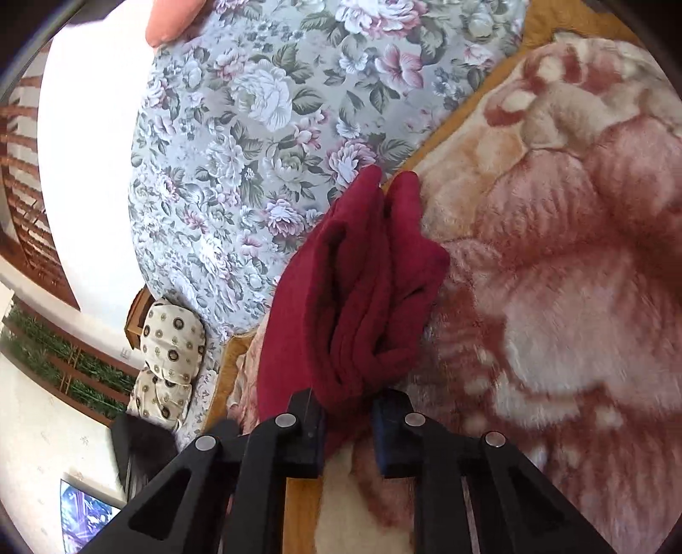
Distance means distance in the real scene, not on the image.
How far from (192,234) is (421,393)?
0.624 metres

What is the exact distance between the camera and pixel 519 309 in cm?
10.0

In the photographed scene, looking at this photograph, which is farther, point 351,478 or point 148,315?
point 148,315

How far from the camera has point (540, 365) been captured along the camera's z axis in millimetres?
82

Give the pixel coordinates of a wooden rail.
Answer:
[25, 192]

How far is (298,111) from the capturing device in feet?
0.997

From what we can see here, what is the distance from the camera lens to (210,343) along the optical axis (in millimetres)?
736

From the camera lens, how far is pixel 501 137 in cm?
14.1

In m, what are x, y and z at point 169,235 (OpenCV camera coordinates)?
(-0.462, -0.176, 0.575)

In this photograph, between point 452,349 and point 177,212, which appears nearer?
point 452,349

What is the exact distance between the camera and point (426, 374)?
0.135 metres

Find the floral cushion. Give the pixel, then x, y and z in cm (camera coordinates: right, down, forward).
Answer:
[255, 149], at (-14.4, -25.1, 36.6)

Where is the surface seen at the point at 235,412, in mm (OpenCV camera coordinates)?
(-231, 236, 494)

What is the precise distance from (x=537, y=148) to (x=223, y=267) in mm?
609

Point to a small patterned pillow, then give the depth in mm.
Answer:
(170,362), 609 mm

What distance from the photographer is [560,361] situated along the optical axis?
74mm

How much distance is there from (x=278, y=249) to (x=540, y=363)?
0.452 m

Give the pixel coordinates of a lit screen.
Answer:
[85,520]

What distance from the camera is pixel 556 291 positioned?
8.5 cm

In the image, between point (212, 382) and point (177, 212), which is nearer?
point (177, 212)

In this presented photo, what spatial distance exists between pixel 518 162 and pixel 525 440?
0.155 meters
